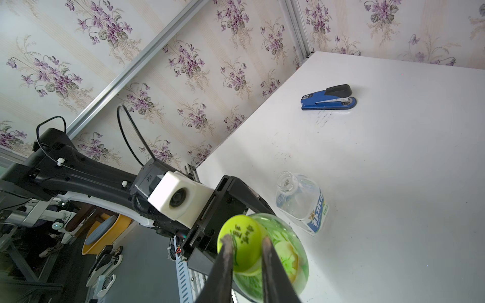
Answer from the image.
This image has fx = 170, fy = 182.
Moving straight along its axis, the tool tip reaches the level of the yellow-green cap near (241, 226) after 0.5 cm.
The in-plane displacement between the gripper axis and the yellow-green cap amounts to 0.2 cm to the left and 0.9 cm up.
